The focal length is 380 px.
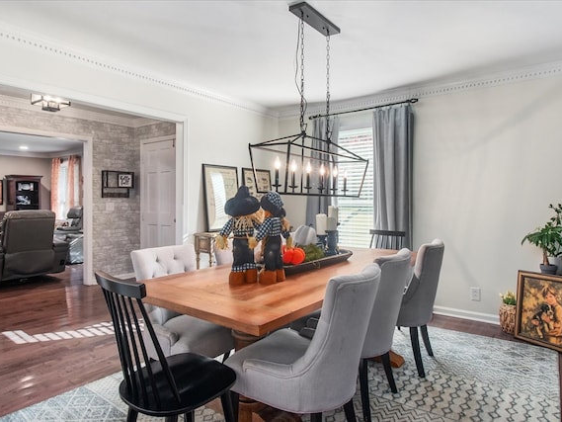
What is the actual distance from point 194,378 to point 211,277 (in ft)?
2.56

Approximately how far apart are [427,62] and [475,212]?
63.0 inches

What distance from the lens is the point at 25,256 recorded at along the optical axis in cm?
546

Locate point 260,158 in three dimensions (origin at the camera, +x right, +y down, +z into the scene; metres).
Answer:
(-0.29, -0.74, 5.42)

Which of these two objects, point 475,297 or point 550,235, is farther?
point 475,297

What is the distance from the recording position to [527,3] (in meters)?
2.47

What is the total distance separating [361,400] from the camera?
239 cm

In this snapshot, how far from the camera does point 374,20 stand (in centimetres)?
271

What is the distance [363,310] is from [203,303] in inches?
27.7

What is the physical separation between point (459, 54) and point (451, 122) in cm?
89

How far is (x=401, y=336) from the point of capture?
3521 mm

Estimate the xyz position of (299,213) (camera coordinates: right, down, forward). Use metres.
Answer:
(0.26, 0.04, 5.43)

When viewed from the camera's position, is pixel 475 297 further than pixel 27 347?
Yes

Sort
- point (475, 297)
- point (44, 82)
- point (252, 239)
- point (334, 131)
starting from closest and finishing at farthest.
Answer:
point (252, 239), point (44, 82), point (475, 297), point (334, 131)

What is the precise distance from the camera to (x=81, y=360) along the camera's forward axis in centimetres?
296

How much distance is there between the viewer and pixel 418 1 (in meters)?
2.45

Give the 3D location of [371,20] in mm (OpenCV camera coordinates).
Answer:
(639, -1340, 2706)

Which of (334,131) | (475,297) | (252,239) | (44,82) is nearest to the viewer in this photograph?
(252,239)

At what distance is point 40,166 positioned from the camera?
418 inches

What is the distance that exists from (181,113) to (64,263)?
11.6 feet

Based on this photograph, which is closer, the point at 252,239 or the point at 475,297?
the point at 252,239

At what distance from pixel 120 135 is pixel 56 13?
3.53m

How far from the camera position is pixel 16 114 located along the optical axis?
509 cm
